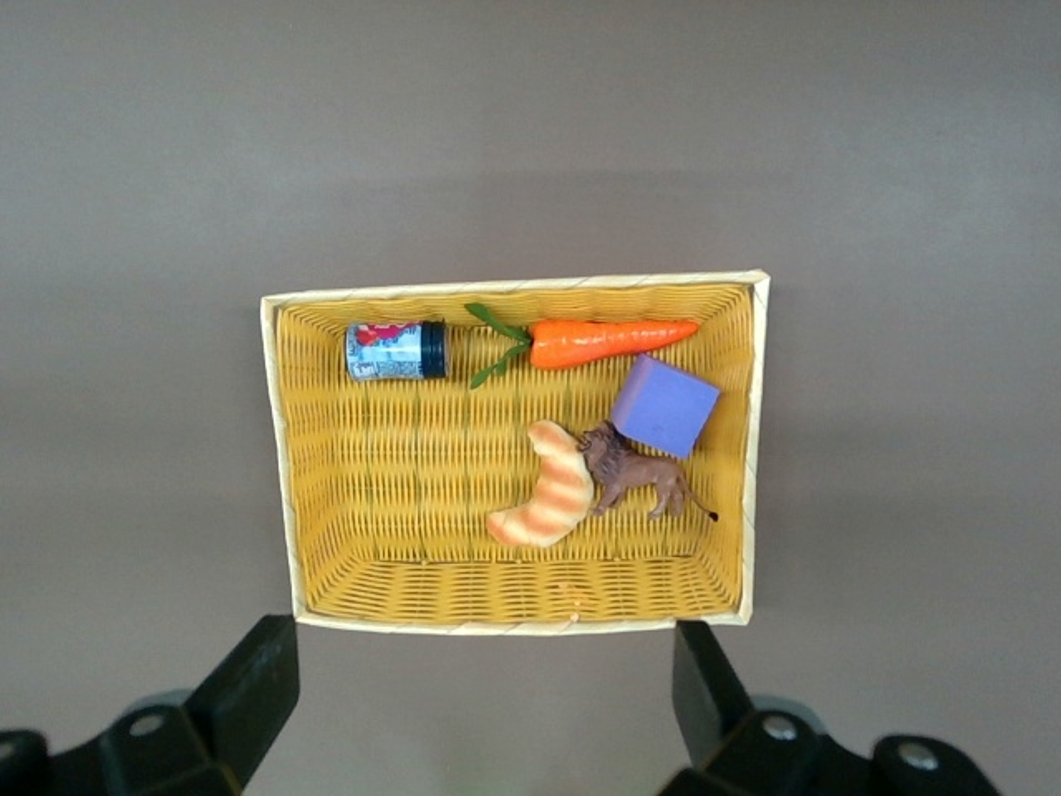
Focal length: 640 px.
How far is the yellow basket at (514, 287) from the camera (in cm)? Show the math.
Actual size: about 38.5 cm
Edge pixels: (278, 468), (755, 448)
Size in pixels = sqrt((755 - 278)^2 + (468 - 448)^2) = 477 px
Distance = focal length * actual size / size in pixels = 640 * 38.5 / 477 = 51.7 cm
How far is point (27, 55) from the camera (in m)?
0.531
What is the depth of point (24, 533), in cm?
60.4
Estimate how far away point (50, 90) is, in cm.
53.5
